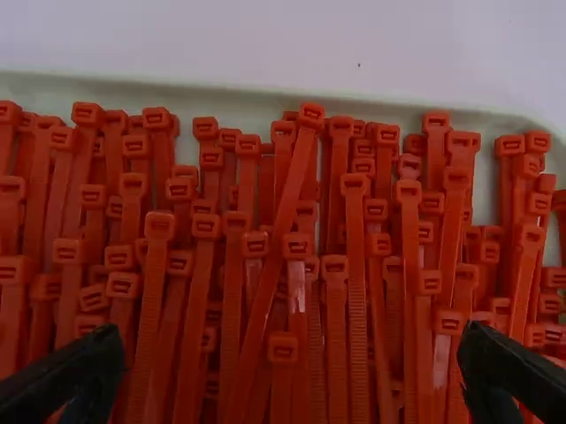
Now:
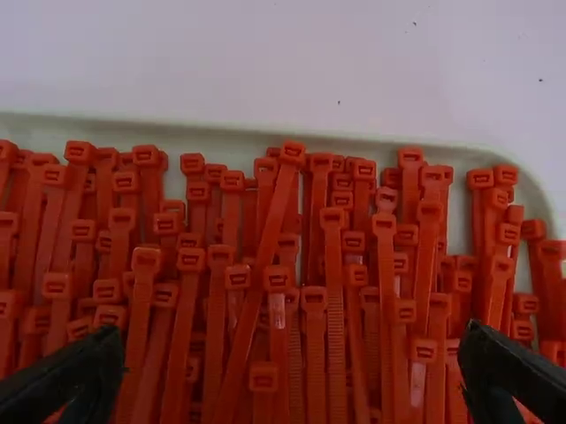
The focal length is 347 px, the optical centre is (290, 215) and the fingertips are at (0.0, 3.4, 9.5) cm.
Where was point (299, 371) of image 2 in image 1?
[318, 343]
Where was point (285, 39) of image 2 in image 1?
out of view
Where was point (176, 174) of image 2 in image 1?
[188, 138]
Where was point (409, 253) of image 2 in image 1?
[435, 222]
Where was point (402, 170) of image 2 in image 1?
[427, 135]
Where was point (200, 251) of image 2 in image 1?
[215, 217]
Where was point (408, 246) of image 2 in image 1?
[433, 215]
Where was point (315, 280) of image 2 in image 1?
[335, 250]
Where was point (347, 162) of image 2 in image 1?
[368, 128]
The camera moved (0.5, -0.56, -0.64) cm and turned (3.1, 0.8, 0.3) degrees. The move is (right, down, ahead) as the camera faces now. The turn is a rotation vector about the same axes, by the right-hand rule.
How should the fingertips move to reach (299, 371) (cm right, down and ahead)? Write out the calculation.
In image 1: (318, 343)
Lens distortion: small
Without the rotation = (318, 343) rotated by (-3.1, -0.8, -0.3) degrees = (314, 364)
Parallax in x = 314 - 299 = 15 px
Pixels from centre = 314 - 290 = 24 px
Depth = (focal length * move right - pixels from centre * move ahead) / parallax = (347 * 0.5 - 24 * (-0.64)) / 15 = (173.5 - (-15.36)) / 15 = 188.86 / 15 = 12.6 cm
Right of the camera = (x - centre x) * depth / focal length = (299 - 290) * 12.6 / 347 = 0.3 cm
Down from the camera = (y - centre y) * depth / focal length = (371 - 215) * 12.6 / 347 = 5.7 cm
From the fingertips = (right, down, depth) - fingertips = (0.3, 5.7, 12.6) - (0.0, 3.4, 9.5) = (0.3, 2.3, 3.1) cm
Between the fingers? no
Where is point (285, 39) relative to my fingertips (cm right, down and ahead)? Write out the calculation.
In image 1: out of view, so can't triangulate
Depth ≈ 16.7 cm
Right of the camera = (x - centre x) * depth / focal length = (285 - 290) * 16.7 / 347 = -0.2 cm
Down from the camera = (y - centre y) * depth / focal length = (39 - 215) * 16.7 / 347 = -8.5 cm
From the fingertips = (right, down, depth) - fingertips = (-0.2, -8.5, 16.7) - (0.0, 3.4, 9.5) = (-0.2, -11.9, 7.2) cm
Between the fingers? no
